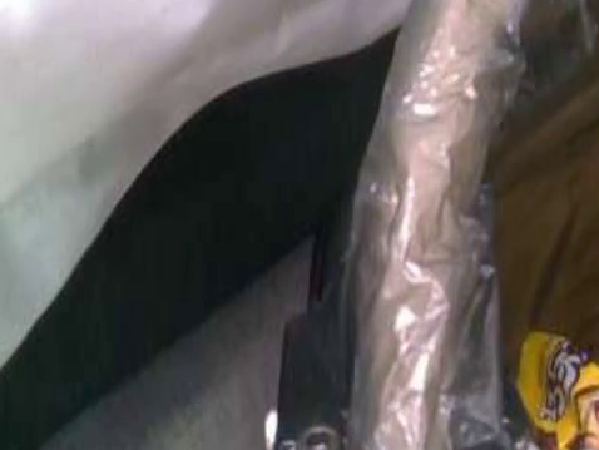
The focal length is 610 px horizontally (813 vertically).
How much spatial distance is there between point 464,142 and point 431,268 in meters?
0.02

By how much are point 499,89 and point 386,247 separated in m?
0.03

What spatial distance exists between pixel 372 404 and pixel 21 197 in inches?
2.64

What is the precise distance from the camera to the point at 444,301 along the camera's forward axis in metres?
0.09

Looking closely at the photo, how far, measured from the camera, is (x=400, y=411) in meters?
0.09

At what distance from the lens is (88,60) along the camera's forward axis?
104 mm

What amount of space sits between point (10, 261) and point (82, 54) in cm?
3.3

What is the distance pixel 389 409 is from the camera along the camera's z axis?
0.09 metres

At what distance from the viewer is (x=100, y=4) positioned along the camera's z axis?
0.10 metres

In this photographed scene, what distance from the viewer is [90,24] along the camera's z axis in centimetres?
10.2

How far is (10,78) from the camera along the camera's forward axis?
95 mm

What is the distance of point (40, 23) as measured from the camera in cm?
9.6

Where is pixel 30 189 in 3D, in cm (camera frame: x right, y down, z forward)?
(-4.7, -0.4, 11.1)

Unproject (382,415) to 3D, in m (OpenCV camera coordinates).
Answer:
(0.012, 0.021, 0.088)
